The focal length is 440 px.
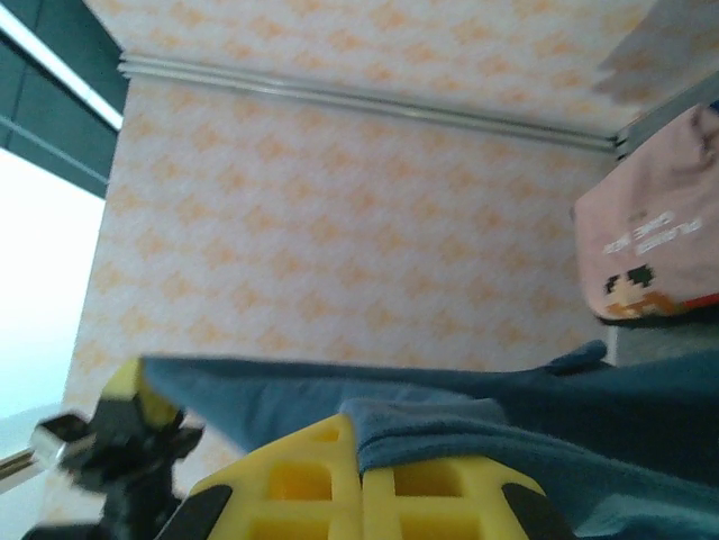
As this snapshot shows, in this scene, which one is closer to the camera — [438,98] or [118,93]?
[438,98]

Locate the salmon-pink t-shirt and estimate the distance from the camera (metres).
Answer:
[646, 242], 0.518 metres

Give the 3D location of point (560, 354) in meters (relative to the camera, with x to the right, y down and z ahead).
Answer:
(0.369, 0.167, 0.824)

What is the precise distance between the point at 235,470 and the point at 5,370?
2.649m

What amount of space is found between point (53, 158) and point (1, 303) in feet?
2.927

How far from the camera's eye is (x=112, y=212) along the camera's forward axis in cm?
79.5

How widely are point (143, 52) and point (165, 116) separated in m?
0.114

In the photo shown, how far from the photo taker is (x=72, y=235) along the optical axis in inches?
93.47

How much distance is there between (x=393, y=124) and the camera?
852 millimetres

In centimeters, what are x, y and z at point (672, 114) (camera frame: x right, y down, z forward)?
(48.7, -24.0, 68.7)

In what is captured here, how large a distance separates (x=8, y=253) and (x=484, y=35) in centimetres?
225.0

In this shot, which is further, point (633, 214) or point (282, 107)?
point (282, 107)

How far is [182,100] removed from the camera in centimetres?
82.4

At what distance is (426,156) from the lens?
84.9 centimetres

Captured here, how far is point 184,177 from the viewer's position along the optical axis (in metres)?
0.810

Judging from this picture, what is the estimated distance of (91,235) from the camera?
2534 mm

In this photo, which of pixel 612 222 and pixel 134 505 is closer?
pixel 134 505

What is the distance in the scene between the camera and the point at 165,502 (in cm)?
38.7
